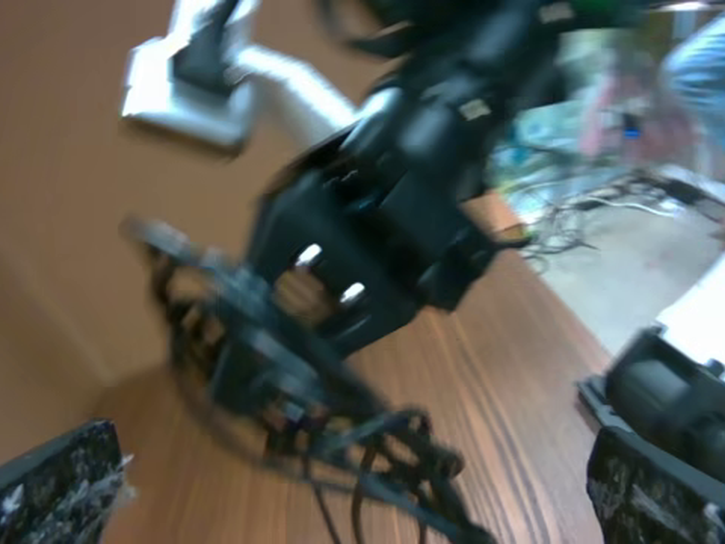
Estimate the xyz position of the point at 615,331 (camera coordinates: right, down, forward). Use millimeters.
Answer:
(874, 206, 1686)

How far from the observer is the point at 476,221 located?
0.531 feet

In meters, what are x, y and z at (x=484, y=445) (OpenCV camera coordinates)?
(0.131, 0.187, 0.527)

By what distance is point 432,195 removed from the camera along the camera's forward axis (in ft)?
0.518

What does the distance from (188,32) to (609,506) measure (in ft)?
0.554

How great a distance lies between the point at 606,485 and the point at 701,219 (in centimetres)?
235.8

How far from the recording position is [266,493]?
0.579 m

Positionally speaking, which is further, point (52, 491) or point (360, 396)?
point (360, 396)

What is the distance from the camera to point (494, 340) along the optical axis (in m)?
0.658

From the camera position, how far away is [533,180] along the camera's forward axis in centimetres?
255.8

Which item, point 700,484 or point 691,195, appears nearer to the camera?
point 700,484

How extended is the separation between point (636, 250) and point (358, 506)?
6.257ft

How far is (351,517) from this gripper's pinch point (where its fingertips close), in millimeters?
473

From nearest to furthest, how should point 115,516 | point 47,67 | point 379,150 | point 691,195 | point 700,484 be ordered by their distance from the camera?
point 700,484
point 379,150
point 115,516
point 47,67
point 691,195

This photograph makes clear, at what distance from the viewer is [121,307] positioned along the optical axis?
0.881 metres

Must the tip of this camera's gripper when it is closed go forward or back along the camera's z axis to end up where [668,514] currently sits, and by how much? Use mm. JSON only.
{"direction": "back", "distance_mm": 22}

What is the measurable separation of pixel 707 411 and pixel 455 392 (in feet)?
1.047

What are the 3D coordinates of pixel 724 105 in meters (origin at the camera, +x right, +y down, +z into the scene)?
(1.017, -0.470, 1.367)

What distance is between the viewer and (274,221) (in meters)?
0.164

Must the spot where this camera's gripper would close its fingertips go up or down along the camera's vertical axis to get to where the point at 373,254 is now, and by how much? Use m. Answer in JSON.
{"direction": "up", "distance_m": 0.040}

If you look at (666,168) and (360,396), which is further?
(666,168)

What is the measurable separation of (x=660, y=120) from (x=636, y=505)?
101.35 inches

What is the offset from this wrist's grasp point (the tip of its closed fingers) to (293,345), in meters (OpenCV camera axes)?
(-0.023, -0.008, 0.076)

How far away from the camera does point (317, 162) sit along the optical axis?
174 mm

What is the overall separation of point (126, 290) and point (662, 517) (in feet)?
3.018

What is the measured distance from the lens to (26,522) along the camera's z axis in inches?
2.73

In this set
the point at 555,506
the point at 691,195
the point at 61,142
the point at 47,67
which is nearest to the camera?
the point at 555,506
